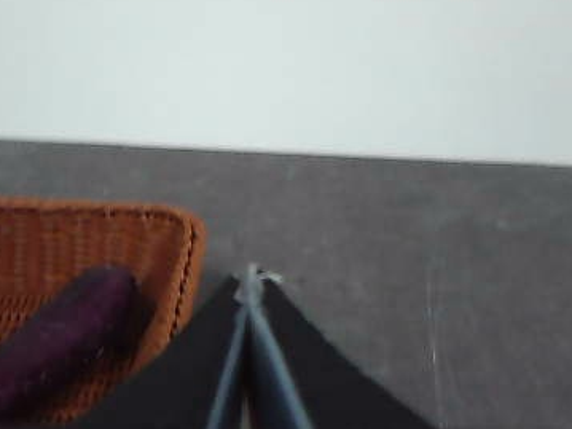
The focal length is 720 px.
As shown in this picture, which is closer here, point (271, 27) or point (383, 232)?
point (383, 232)

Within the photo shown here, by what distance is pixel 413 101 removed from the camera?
2.445ft

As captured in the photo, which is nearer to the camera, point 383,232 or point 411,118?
point 383,232

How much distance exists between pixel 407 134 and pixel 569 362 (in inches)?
13.76

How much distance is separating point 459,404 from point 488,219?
0.274m

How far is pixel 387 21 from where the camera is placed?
70.5cm

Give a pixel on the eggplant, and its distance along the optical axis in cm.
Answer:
(40, 364), 35.4 cm

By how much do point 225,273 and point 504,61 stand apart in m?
0.386

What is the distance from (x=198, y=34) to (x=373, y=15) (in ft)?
0.576

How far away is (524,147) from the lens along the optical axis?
0.774m

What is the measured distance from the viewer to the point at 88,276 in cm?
41.3

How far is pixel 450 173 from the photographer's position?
75.9 cm

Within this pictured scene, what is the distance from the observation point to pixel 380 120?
0.754 metres

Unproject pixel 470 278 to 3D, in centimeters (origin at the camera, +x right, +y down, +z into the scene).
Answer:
(13.8, 4.7, 55.3)

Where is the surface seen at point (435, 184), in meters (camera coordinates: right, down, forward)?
(0.150, -0.031, 0.727)

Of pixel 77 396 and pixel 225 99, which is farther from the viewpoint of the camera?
pixel 225 99

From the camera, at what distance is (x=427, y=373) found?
1.455 feet

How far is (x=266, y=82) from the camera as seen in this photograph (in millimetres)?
731
